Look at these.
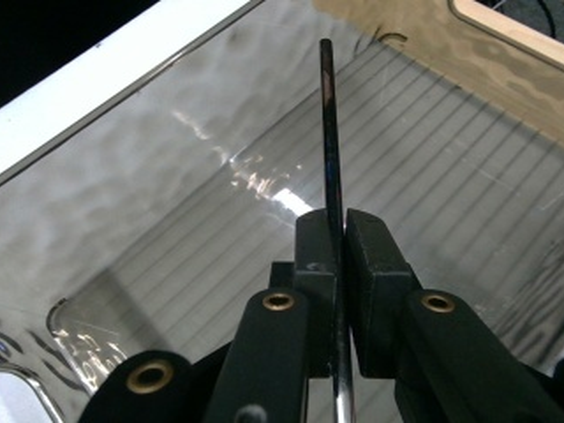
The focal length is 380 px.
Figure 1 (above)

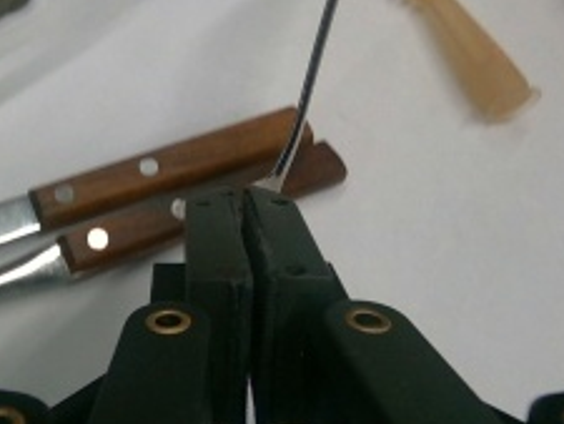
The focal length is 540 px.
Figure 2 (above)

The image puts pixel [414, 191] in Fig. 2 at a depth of 0.20 meters.
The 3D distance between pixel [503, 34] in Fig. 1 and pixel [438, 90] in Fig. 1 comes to 0.04 meters.
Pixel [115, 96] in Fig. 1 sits 0.14 meters from the camera.
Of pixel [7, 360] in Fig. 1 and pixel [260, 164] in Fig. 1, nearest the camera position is pixel [7, 360] in Fig. 1.
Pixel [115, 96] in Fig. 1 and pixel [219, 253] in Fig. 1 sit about 0.08 meters from each other.
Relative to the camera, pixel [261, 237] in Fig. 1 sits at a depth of 0.19 meters.
